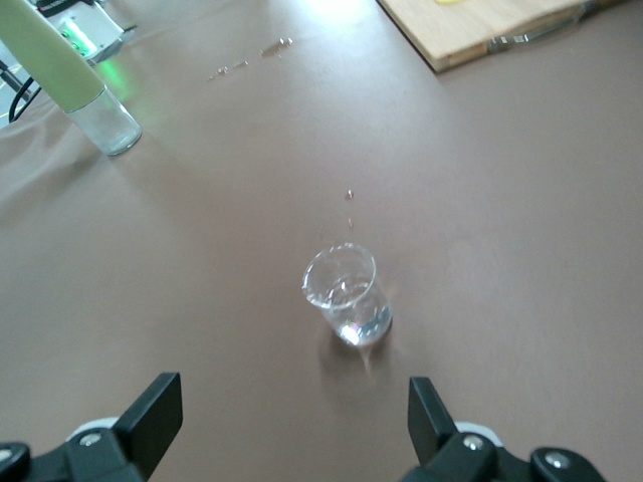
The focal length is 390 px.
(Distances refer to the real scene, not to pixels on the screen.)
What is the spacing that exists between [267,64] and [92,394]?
1.721 ft

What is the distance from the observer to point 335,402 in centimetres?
25.4

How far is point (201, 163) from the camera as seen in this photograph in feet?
1.650

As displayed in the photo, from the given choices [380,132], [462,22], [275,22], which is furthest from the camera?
[275,22]

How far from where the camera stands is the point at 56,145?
2.355ft

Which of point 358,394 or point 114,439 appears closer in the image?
point 114,439

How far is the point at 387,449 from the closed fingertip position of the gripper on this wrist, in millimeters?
101

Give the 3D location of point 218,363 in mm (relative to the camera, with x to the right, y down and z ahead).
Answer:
(-83, 94, 303)

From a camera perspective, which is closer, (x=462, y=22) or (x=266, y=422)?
(x=266, y=422)

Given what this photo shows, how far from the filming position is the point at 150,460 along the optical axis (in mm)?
121

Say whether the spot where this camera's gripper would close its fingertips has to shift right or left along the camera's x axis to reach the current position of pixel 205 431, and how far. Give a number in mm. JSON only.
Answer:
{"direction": "left", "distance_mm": 73}

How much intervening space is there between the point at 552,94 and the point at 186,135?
0.464 metres

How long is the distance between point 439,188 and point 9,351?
1.499ft

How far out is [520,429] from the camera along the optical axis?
0.211 meters

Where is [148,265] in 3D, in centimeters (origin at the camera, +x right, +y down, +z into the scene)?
(-18.5, 2.4, 40.8)

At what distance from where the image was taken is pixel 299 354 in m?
0.284

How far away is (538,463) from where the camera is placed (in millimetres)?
95

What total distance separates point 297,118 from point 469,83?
20.5cm

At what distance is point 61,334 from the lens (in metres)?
0.386

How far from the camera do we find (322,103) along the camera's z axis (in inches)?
19.48

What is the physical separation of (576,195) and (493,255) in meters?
0.081

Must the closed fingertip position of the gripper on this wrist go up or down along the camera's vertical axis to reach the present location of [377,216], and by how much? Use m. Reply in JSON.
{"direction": "up", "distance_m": 0.083}

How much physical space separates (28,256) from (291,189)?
14.68 inches

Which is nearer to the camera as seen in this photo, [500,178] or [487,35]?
[500,178]

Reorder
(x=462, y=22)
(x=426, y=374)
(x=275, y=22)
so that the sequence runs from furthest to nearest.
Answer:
(x=275, y=22), (x=462, y=22), (x=426, y=374)

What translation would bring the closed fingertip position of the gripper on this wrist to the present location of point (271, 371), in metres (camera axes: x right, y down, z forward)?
(-0.027, 0.034, 0.120)

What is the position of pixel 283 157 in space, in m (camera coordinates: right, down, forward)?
(-0.046, -0.099, 0.449)
